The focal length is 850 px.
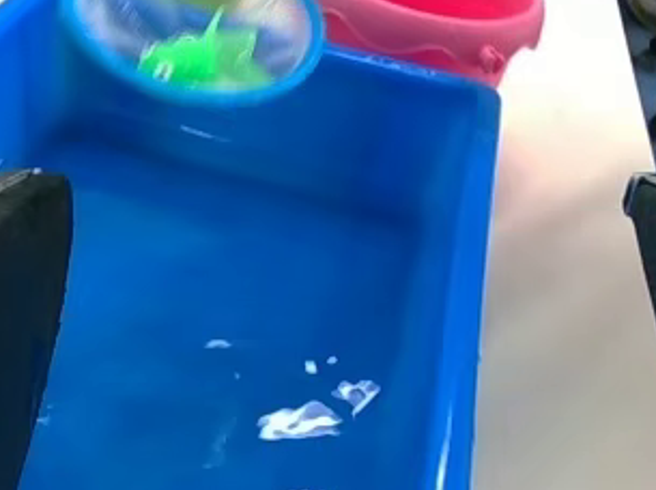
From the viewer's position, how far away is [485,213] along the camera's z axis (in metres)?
0.25

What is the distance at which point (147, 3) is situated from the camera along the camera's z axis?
0.25m

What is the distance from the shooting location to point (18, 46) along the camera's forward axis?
0.988 ft

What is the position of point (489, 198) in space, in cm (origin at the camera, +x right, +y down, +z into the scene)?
(4.8, -1.4, 25.5)

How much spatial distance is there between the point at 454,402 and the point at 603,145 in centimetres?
30.2

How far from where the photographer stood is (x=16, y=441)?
0.250 ft

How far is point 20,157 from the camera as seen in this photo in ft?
1.09

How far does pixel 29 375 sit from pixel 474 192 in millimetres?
195

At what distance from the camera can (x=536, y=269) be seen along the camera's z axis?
1.216 ft

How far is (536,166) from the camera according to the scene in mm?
426

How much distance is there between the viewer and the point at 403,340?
0.29 metres

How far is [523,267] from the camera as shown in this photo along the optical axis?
1.210 feet

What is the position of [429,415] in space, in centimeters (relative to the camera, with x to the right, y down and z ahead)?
(2.3, 4.0, 19.7)

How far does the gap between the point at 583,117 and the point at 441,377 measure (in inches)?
12.58

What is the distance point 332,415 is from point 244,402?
0.091 ft

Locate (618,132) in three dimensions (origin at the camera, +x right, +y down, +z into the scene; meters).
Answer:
(0.161, -0.063, 0.472)
